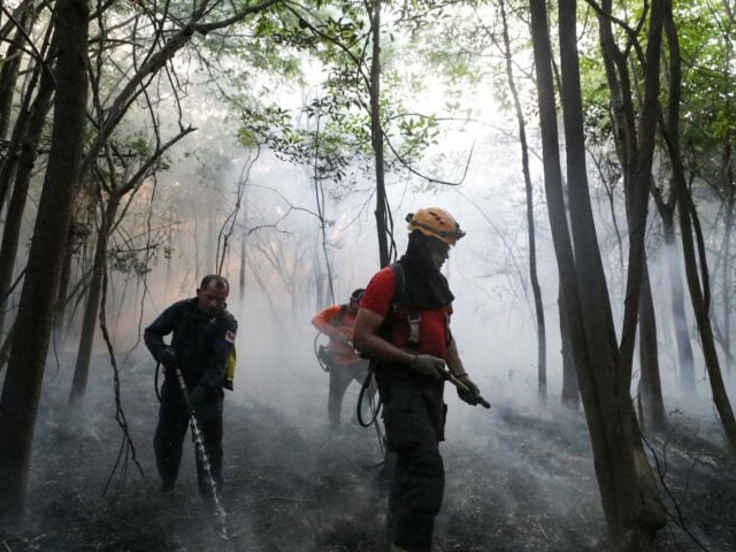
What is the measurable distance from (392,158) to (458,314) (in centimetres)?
2721

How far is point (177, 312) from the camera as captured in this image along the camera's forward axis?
4.52 meters

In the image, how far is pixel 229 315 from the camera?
14.6ft

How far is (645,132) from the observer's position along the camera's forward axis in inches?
114

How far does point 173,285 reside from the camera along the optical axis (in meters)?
28.5

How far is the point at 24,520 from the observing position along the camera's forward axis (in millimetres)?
3527

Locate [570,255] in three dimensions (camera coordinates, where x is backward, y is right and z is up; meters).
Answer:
(-2.89, 1.14, 0.11)

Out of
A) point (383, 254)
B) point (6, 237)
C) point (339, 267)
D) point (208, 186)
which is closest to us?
point (6, 237)

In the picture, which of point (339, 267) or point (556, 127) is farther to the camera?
point (339, 267)

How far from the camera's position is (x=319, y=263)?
23147 mm

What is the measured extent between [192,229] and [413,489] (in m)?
27.5

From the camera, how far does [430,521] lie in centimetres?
270

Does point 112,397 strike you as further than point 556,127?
Yes

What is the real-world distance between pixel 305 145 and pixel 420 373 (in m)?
6.02

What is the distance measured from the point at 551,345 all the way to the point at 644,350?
26216 millimetres

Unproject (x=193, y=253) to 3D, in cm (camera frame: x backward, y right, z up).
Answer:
(-2952, -1004, 130)

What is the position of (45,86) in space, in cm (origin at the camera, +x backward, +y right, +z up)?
(-376, -237, 139)

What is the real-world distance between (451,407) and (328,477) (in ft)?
12.7

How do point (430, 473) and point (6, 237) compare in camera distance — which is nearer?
point (430, 473)

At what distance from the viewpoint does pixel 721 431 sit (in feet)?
22.3

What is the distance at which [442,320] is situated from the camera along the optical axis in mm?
3268

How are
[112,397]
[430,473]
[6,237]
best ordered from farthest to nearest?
[112,397], [6,237], [430,473]

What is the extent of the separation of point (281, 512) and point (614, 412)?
2.78 metres
